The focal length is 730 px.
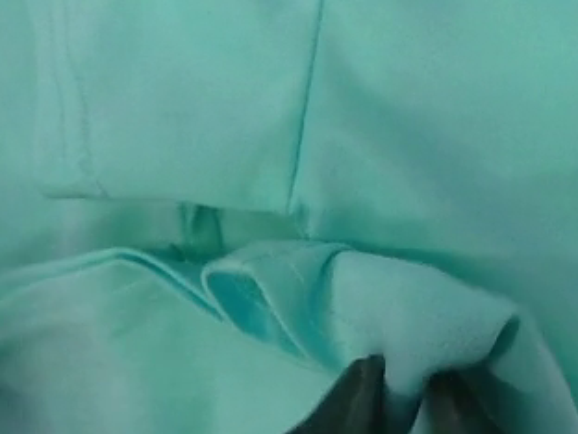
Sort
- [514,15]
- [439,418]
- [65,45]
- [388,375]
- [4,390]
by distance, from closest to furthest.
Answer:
1. [439,418]
2. [388,375]
3. [514,15]
4. [65,45]
5. [4,390]

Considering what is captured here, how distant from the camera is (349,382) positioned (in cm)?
12.3

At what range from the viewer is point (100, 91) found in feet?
0.725

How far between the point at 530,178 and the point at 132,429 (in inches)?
5.54

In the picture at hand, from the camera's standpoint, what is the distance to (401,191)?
0.599 feet

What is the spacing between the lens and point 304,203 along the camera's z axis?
19.0cm

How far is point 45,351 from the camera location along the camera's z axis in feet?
0.781

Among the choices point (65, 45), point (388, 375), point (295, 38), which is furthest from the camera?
point (65, 45)

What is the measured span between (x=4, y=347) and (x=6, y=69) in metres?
0.088

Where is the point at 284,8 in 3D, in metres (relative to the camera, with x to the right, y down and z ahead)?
(0.000, -0.053, 0.195)

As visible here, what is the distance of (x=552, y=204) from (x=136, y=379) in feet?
0.434

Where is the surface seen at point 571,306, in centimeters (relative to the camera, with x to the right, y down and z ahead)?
(6.9, 2.2, 16.9)

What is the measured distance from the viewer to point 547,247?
0.559 ft

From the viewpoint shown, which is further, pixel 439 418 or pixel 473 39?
pixel 473 39

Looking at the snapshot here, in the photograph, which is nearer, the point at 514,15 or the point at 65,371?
the point at 514,15

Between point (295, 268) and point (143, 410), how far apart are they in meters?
0.082

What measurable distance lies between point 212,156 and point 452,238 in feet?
0.221

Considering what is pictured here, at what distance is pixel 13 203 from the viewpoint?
0.253 metres

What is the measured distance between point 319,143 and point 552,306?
72 mm

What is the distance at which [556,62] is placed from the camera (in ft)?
0.557

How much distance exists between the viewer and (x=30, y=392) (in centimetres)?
24.5

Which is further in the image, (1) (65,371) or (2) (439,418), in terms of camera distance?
(1) (65,371)

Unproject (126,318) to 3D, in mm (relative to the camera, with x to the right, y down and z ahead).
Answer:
(-47, 30, 221)
